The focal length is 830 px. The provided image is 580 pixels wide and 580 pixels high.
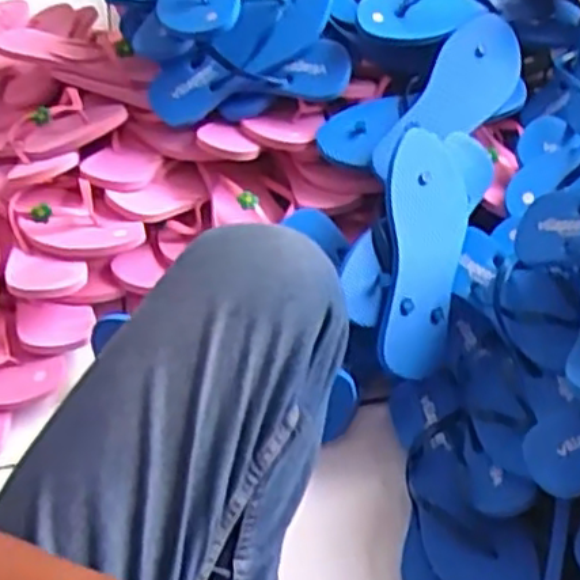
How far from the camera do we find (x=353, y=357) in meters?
0.82

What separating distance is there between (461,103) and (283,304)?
0.47 metres

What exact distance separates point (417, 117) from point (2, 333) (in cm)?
46.7

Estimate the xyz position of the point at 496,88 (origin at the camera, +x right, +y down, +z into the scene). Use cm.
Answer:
(22.4, -21.9, 87.6)

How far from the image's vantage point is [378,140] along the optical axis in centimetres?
89.6

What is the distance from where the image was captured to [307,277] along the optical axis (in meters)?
0.50

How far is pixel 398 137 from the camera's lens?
83.9 cm

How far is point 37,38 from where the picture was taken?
103.3cm

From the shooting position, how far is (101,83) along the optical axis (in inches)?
39.64

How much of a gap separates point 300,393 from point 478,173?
0.43 m

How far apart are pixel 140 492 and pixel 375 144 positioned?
0.54m

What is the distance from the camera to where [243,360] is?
0.48 m

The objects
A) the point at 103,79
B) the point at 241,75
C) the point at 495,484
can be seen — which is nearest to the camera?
the point at 495,484

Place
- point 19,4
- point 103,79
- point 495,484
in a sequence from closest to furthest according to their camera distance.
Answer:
point 495,484 < point 103,79 < point 19,4

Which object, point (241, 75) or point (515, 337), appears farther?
point (241, 75)

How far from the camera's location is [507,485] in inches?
28.61

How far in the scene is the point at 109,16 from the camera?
113.8cm

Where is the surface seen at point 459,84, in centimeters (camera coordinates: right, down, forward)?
(18.4, -22.2, 87.7)

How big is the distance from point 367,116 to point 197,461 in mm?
536

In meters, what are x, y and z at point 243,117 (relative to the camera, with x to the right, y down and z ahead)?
(-0.050, -0.195, 0.948)

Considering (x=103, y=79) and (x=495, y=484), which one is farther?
(x=103, y=79)

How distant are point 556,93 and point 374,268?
0.35 meters
